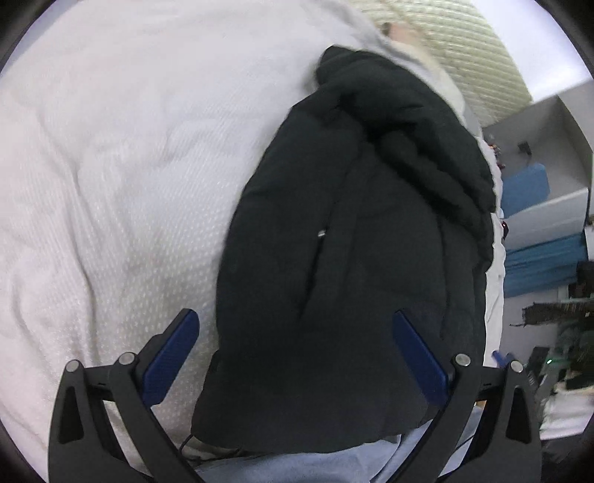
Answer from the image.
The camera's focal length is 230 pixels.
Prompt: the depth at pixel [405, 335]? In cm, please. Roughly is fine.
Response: 10 centimeters

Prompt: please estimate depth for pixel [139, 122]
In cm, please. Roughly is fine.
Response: 15 centimeters

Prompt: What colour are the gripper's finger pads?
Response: Dark blue

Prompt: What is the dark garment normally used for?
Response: It is normally worn on the body to keep warm.

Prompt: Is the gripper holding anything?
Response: No, its fingers are open and it does not appear to be holding anything.

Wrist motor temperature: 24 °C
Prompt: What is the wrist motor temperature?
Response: The wrist motor temperature is 24 °C.

